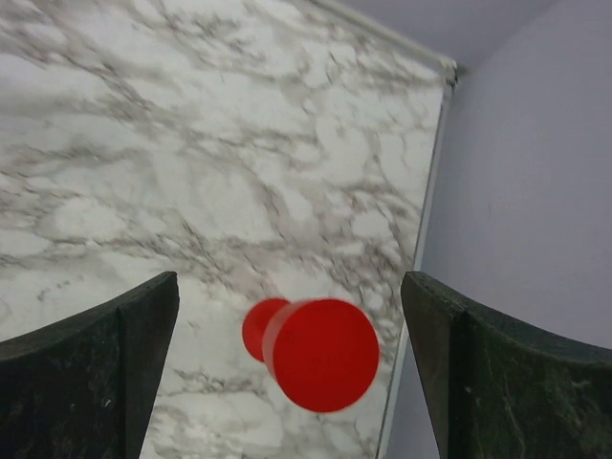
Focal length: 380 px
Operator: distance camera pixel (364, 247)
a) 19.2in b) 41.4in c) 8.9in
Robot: a
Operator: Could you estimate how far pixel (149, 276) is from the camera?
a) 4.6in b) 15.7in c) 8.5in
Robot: b
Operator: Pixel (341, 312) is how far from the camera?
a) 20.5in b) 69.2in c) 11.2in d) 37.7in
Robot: c
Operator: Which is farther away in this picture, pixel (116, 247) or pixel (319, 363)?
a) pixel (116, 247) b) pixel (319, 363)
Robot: a
